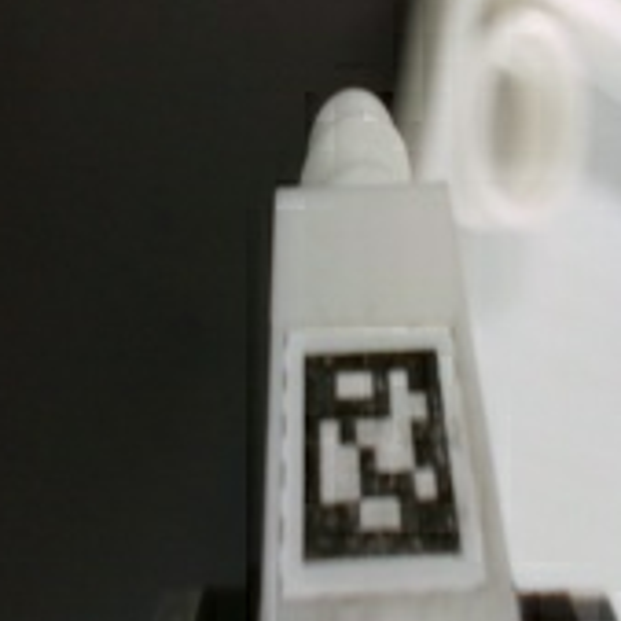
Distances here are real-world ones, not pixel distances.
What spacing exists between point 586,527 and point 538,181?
6.7 cm

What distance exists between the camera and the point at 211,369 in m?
0.163

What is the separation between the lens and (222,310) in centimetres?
16.3

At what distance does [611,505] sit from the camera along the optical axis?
0.603 ft

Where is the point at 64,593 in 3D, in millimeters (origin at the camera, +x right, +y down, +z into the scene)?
(-66, 43, 159)

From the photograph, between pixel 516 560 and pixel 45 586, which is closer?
pixel 45 586

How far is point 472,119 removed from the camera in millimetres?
159

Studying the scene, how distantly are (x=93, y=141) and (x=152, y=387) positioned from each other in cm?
3.9

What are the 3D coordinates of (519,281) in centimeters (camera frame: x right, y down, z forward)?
(6.4, -0.5, 17.4)

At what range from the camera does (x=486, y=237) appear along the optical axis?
0.564 feet

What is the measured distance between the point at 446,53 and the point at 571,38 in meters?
0.037

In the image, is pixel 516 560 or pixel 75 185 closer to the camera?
pixel 75 185

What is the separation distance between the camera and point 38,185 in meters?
0.154

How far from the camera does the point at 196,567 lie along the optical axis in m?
0.164

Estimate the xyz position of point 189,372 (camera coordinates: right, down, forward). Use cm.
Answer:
(-3.3, 1.0, 16.2)

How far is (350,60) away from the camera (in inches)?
6.51

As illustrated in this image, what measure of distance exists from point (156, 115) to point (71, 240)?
0.029 m

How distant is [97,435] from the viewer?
6.25 inches

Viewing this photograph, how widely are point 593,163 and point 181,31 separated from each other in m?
0.125

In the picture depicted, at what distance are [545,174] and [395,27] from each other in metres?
0.049
